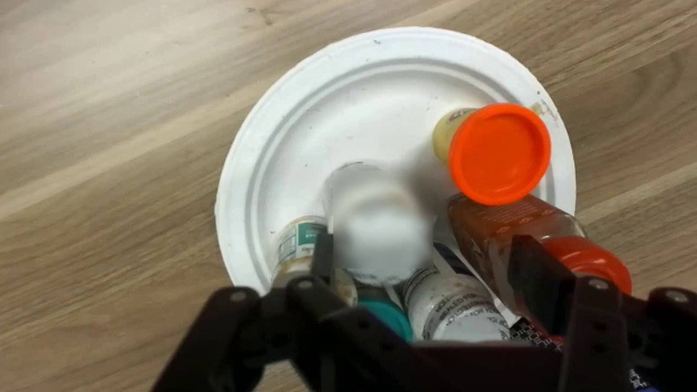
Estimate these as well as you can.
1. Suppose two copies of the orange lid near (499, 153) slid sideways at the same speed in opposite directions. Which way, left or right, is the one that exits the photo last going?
left
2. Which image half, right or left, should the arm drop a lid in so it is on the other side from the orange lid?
left
